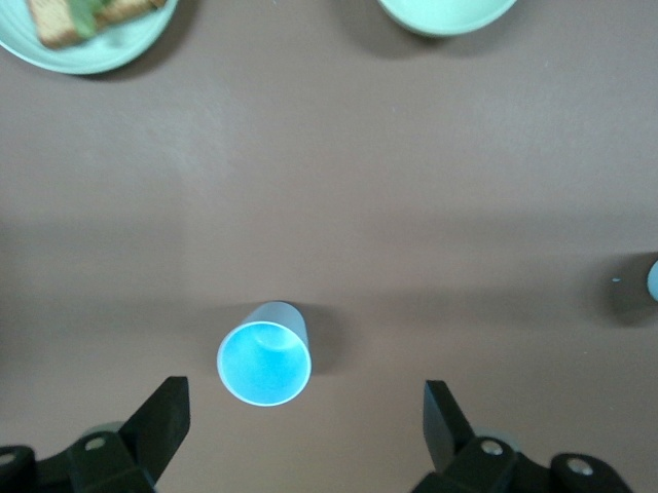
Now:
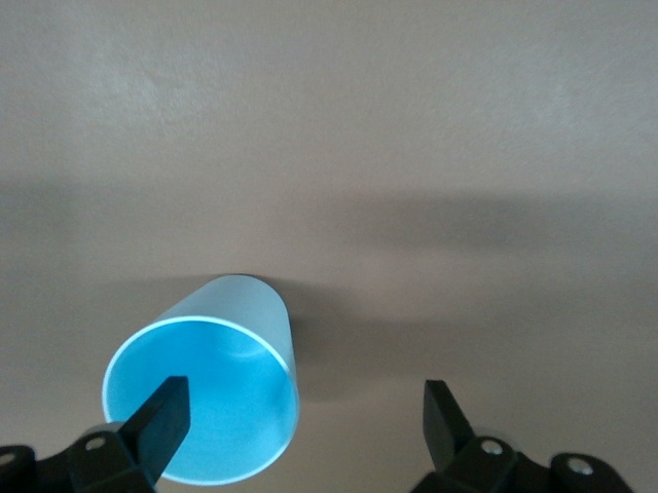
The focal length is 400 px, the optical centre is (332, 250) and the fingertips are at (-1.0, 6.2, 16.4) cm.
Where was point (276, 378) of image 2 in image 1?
[300, 358]
